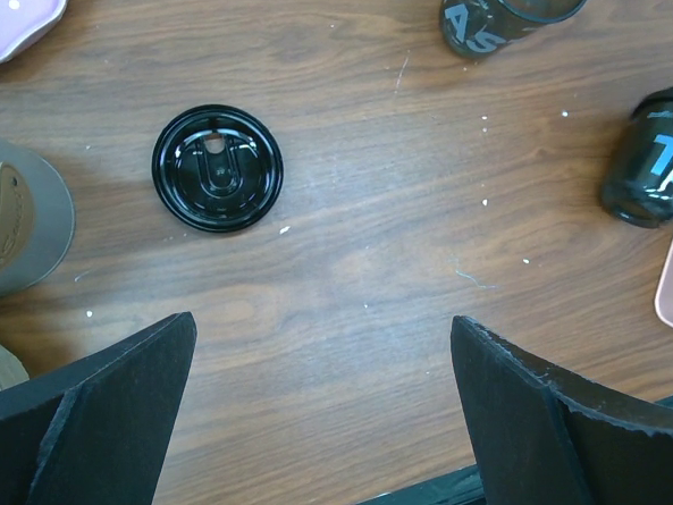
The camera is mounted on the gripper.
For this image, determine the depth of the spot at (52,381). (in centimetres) 8.9 centimeters
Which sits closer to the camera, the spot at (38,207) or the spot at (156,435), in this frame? the spot at (156,435)
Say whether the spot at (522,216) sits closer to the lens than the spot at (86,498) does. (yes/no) no
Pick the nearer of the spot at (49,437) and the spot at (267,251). the spot at (49,437)
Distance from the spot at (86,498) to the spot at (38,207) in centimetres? 21.9 centimeters
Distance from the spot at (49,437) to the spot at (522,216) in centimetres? 38.4 centimeters
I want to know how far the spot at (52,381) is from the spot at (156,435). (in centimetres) 3.9 centimeters
